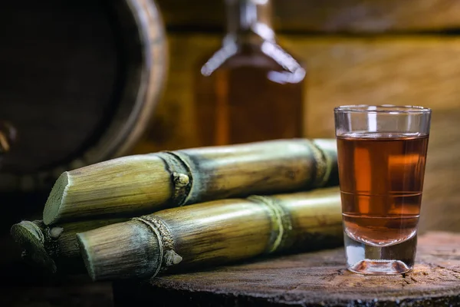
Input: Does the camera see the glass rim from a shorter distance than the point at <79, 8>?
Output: yes
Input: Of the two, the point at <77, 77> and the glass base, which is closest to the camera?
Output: I'd say the glass base.
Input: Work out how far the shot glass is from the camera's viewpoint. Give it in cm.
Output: 47.2cm or so.
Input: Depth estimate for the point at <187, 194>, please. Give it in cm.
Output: 49.0cm from the camera.
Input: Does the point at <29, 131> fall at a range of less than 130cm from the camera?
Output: yes
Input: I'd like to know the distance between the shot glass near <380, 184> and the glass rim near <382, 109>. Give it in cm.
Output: 6.2cm
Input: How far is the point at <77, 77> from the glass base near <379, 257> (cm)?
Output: About 28.2cm apart.
